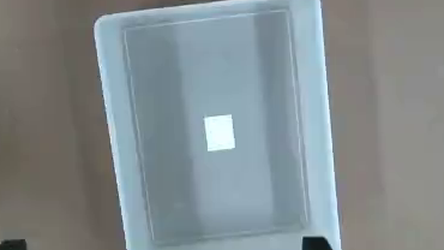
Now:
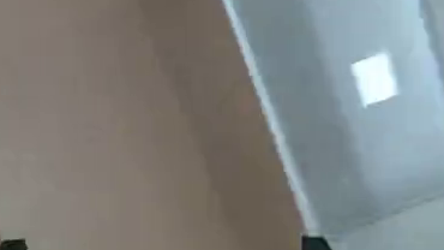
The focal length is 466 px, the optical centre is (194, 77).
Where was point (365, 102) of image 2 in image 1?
[208, 149]
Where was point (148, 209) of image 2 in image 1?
[30, 188]
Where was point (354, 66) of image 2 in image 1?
[205, 120]
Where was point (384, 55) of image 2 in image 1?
[230, 117]
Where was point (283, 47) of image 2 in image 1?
[157, 92]
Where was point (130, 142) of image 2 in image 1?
[29, 133]
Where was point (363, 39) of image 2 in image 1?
[217, 101]
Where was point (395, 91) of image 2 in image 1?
[232, 146]
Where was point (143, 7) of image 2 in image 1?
[61, 38]
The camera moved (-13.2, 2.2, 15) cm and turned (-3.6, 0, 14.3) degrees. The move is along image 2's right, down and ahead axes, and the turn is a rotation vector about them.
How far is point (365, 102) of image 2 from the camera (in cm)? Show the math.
Match in image 1: (208, 149)
Lens distortion: small
With the camera's turn undone = (208, 149) rotated by (3.6, 0, -14.3) degrees = (222, 114)
Shift in x = 222 − 365 = -143 px
Pixels from centre = 222 − 194 = 28 px
Depth = (focal length × move right − pixels from centre × move ahead) / shift = (466 × (-13.2) − 28 × 15) / (-143) = (-6151.2 − 420) / (-143) = -6571.2 / (-143) = 46.0 cm
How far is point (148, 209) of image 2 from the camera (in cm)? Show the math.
Match in image 1: (30, 188)
Lens distortion: small
With the camera's turn undone = (30, 188) rotated by (3.6, 0, -14.3) degrees = (61, 194)
Shift in x = 61 − 148 = -87 px
Pixels from centre = 61 − 194 = -133 px
Depth = (focal length × move right − pixels from centre × move ahead) / shift = (466 × (-13.2) − (-133) × 15) / (-87) = (-6151.2 − (-1995)) / (-87) = -4156.2 / (-87) = 47.8 cm
